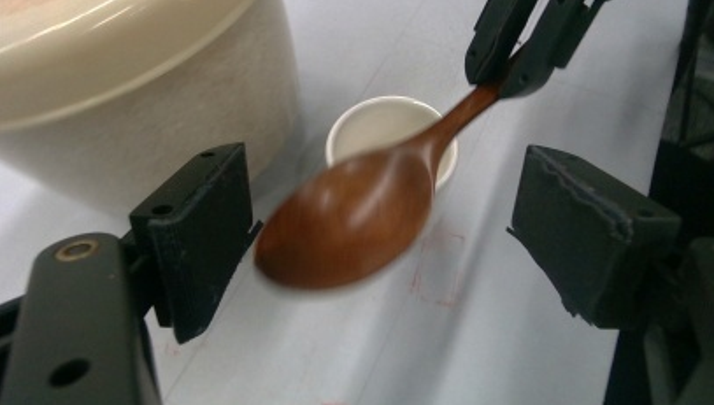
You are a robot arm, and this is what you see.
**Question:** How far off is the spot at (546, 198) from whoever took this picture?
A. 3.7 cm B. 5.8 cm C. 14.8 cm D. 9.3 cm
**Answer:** D.

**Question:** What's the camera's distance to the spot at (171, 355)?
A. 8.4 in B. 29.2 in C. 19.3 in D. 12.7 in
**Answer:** A.

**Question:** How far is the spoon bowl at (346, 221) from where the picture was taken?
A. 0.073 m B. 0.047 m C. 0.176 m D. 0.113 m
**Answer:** D.

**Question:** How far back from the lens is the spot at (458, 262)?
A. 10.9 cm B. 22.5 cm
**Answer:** B.

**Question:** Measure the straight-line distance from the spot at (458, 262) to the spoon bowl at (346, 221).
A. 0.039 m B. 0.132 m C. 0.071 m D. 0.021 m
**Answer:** B.

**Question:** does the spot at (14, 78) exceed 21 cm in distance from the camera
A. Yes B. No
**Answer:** B.

